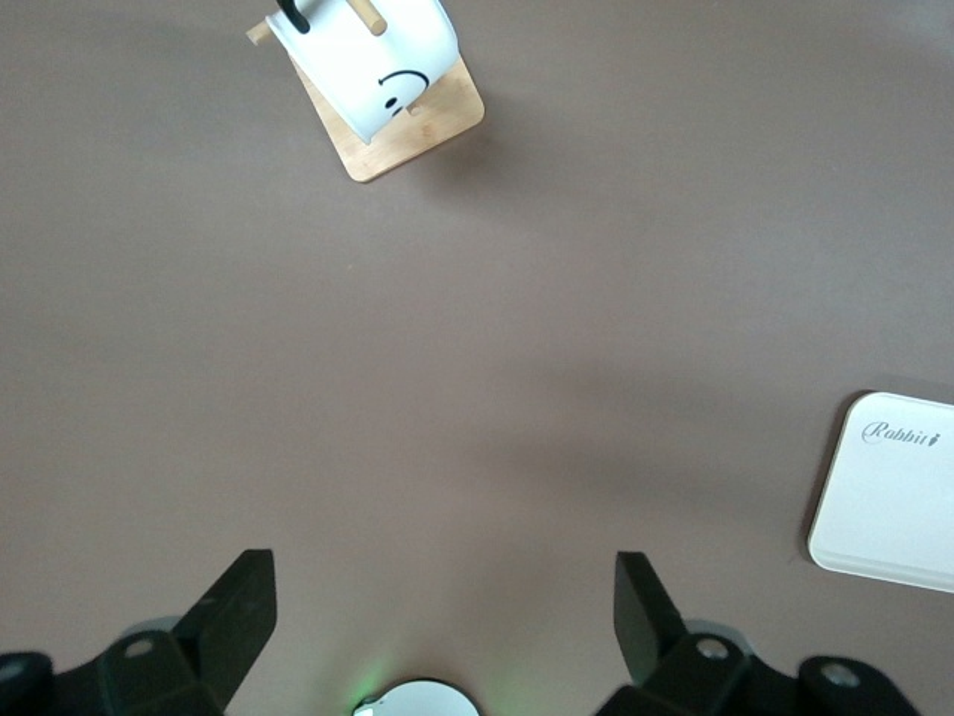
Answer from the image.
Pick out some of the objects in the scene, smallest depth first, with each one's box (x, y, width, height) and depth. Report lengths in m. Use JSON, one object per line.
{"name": "white mug", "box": [267, 0, 192, 143], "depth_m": 0.347}
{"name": "wooden mug rack", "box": [246, 0, 238, 182], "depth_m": 0.608}
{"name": "white rectangular box", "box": [808, 392, 146, 200], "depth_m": 0.676}

